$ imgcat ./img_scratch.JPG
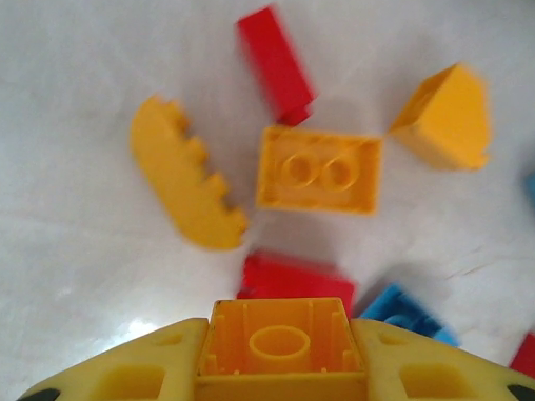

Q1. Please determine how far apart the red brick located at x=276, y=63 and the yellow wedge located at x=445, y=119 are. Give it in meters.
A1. About 0.068m.

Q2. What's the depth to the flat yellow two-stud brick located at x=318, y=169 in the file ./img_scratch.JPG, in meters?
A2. About 0.164m.

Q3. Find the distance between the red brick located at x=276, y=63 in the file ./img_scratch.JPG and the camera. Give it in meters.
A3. About 0.150m.

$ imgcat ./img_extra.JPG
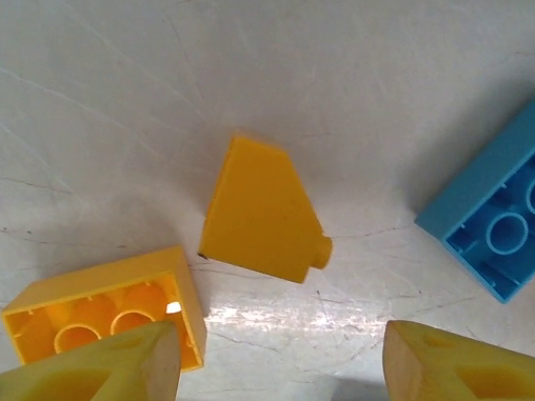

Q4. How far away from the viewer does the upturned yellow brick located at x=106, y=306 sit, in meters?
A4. About 0.117m.

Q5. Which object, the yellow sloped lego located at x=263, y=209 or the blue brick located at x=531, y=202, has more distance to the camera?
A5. The blue brick.

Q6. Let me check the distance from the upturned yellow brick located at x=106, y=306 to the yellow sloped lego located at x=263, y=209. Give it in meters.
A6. About 0.054m.

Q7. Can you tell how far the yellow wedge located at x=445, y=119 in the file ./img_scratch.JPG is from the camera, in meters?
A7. About 0.155m.

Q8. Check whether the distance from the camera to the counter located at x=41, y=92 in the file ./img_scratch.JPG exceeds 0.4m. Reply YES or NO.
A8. NO.

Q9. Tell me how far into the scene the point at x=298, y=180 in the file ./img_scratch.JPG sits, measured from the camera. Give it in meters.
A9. About 0.164m.

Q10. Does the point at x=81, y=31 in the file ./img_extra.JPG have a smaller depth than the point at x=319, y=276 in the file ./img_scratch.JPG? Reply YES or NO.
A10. YES.

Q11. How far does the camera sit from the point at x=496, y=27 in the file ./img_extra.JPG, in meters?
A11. About 0.126m.

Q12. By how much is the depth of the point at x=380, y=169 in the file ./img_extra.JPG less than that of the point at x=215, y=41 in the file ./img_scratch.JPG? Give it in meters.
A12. 0.044m.

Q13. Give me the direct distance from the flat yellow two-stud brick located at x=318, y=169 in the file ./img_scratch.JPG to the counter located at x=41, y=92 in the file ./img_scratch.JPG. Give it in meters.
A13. About 0.122m.

